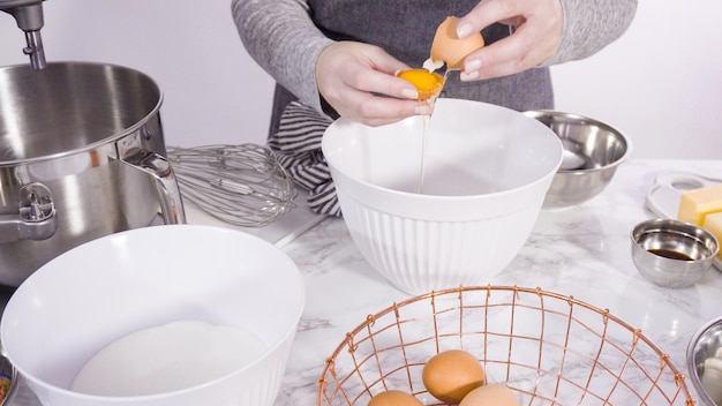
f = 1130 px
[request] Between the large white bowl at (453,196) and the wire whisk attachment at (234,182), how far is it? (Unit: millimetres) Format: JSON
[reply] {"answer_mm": 305}
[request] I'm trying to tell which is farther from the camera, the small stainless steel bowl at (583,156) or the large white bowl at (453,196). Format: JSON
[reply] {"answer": "small stainless steel bowl"}
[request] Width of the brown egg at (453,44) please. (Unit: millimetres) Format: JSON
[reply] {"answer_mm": 44}
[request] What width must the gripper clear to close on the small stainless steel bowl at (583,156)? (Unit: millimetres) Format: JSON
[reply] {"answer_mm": 119}
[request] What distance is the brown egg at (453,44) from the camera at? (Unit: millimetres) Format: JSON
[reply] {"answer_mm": 978}
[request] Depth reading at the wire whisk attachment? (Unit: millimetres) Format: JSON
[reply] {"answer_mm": 1171}
